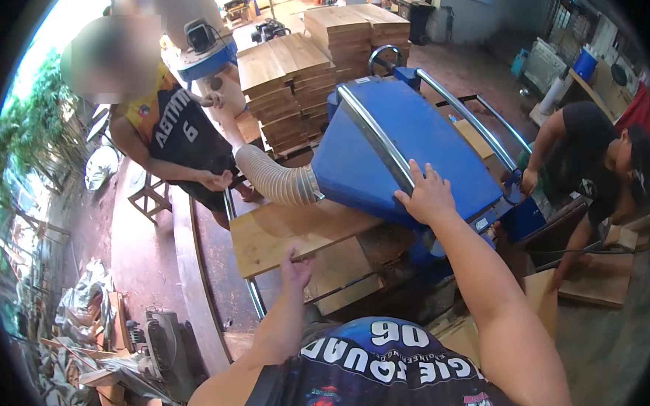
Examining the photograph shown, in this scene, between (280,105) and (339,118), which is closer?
(339,118)

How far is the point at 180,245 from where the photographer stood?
1.484 m

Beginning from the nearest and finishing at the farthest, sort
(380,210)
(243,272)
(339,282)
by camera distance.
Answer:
(380,210) → (243,272) → (339,282)

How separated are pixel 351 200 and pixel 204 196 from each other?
32.38 inches

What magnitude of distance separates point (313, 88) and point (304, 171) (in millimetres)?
626

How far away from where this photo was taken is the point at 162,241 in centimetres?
158.0

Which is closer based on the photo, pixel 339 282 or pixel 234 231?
pixel 234 231

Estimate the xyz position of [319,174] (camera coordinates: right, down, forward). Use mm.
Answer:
(-13, -75, 598)

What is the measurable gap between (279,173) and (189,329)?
137.9cm

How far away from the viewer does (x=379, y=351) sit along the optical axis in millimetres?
279

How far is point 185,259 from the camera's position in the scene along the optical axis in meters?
1.433

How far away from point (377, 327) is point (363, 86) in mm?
828

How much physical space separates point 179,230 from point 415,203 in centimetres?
174.3

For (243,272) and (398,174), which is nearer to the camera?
(398,174)

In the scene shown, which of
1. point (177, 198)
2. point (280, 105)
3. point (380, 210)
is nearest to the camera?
point (380, 210)

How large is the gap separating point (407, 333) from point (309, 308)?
1.009 m

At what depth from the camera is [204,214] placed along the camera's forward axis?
1.713 m

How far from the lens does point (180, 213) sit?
1.579 metres

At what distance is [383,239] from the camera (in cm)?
69.1

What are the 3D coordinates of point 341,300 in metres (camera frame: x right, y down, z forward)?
(0.082, 0.511, 1.109)

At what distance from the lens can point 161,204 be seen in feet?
5.547

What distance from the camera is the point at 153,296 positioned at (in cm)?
139.8

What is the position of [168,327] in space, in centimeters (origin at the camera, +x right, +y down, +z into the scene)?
(-101.7, 77.8, 102.5)
